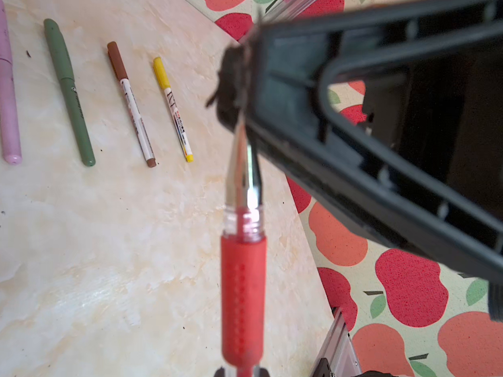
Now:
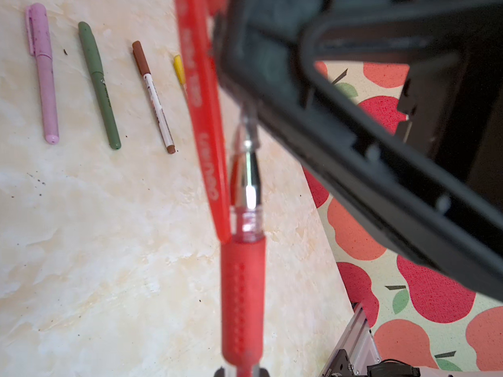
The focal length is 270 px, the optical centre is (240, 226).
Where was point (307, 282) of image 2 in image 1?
[290, 293]
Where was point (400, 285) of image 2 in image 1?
[377, 290]
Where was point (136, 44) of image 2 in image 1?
[112, 45]
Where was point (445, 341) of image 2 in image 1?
[418, 344]
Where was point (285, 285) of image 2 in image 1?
[269, 298]
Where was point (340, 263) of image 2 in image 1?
[321, 269]
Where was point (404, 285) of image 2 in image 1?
[382, 291]
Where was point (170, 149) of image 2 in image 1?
[150, 162]
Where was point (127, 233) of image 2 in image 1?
[103, 261]
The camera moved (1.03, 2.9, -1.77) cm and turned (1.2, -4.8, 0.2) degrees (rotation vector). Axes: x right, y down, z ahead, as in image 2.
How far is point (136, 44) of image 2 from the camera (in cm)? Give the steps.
Match in image 1: (112, 45)
Lens distortion: small, but non-square pixels can throw off triangulation
Depth ≈ 35.0 cm
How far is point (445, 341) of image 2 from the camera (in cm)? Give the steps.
Match in image 1: (418, 344)
Lens distortion: small, but non-square pixels can throw off triangulation
Depth ≈ 63.7 cm
